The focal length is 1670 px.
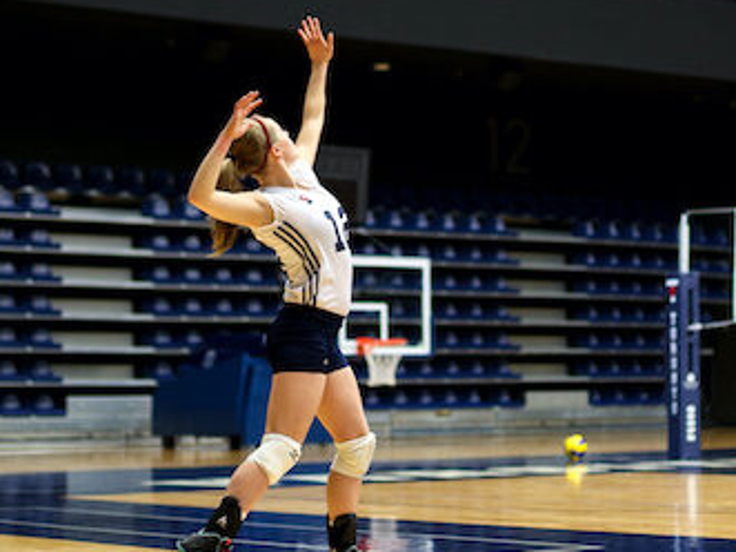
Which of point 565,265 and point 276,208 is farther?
point 565,265

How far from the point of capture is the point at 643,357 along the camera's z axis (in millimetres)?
22705

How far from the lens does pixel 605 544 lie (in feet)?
20.1

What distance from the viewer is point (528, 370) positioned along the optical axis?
21753mm

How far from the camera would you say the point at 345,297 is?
4974mm

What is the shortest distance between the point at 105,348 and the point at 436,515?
11.1 meters

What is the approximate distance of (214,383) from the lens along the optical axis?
53.0 ft

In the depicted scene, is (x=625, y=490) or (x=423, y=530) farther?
(x=625, y=490)

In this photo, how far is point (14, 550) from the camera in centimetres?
624

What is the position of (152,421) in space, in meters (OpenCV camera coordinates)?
(-2.19, 1.48, 17.24)

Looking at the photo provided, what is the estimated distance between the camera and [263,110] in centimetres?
2009

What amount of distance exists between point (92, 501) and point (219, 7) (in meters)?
7.82

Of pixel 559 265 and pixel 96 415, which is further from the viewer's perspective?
pixel 559 265

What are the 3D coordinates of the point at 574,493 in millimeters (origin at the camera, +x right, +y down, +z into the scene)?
(1128, 1185, 9061)

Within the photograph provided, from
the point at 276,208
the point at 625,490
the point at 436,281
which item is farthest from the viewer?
the point at 436,281

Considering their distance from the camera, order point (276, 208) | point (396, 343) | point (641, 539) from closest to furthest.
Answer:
point (276, 208) < point (641, 539) < point (396, 343)

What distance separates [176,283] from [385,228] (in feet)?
9.04

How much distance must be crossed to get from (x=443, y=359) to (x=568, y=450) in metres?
8.47

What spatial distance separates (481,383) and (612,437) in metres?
3.31

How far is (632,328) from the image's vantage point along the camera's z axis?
22679mm

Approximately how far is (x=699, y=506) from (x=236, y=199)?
157 inches

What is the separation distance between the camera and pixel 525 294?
21.2 m

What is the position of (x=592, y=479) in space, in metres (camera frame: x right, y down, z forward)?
(1.39, 1.26, 10.30)
